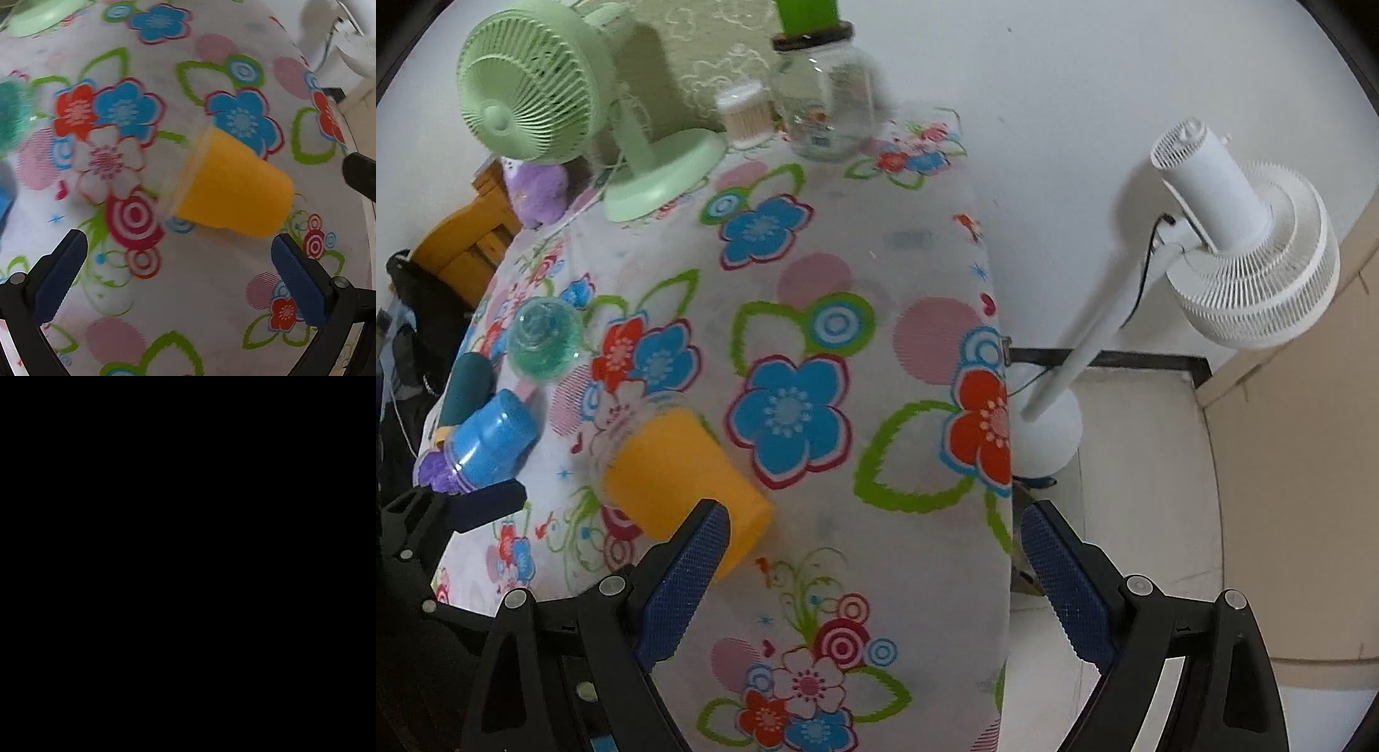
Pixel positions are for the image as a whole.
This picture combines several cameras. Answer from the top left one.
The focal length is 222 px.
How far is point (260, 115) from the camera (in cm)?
20.6
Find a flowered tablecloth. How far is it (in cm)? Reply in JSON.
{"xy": [140, 68], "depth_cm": 21.9}
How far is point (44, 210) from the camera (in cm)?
17.8
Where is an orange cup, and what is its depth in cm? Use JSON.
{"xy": [233, 185], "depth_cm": 12.5}
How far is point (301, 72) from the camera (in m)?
0.225
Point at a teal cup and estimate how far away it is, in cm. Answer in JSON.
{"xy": [1, 113], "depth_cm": 17.7}
